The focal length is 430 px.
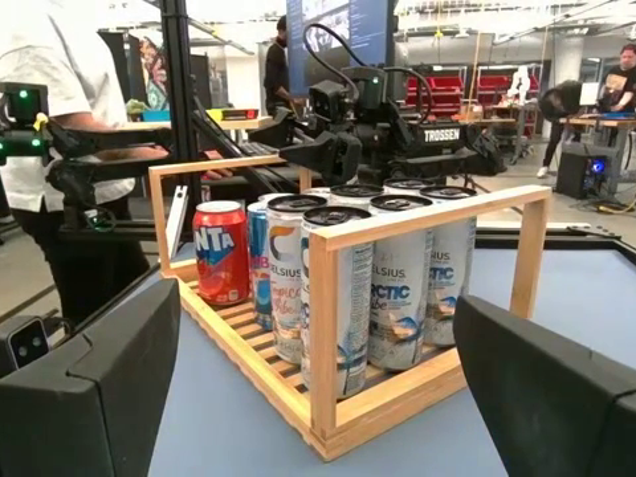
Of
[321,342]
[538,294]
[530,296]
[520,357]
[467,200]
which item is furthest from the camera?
[538,294]

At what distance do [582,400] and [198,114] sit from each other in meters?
0.796

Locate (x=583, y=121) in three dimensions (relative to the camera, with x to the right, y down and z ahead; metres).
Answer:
(2.836, -1.257, 4.697)

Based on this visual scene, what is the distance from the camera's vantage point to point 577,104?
4.765 m

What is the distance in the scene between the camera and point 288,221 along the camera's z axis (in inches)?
14.48

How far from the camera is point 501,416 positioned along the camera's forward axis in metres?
0.093

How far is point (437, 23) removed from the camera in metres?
4.848

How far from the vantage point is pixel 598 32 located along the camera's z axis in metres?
4.876

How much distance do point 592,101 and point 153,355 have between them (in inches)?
237.39

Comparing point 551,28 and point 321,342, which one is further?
point 551,28

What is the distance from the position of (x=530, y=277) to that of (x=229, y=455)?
33.0 centimetres

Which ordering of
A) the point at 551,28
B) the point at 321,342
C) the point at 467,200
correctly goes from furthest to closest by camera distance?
1. the point at 551,28
2. the point at 467,200
3. the point at 321,342

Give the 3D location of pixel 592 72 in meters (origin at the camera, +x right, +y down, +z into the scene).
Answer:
(3.107, -1.887, 4.970)

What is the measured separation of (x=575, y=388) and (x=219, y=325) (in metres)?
0.438

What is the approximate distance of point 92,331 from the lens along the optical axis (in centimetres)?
6.6

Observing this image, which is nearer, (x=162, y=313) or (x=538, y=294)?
(x=162, y=313)

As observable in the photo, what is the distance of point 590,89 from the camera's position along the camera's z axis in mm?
4993

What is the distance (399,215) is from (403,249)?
0.055 m

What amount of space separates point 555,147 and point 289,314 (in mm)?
5378

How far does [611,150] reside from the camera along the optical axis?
176.01 inches

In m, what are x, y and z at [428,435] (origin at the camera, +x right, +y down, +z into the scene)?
(0.089, 0.160, 0.351)

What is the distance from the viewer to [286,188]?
78.2 centimetres

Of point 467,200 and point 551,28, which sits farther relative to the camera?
point 551,28
